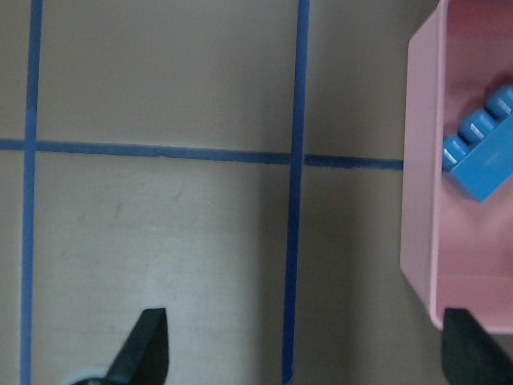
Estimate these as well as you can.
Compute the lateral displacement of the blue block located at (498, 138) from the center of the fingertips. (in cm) right 17.3
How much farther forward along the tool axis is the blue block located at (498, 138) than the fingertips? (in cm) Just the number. 22.2
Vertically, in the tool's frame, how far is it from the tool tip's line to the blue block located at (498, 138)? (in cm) up 4.5
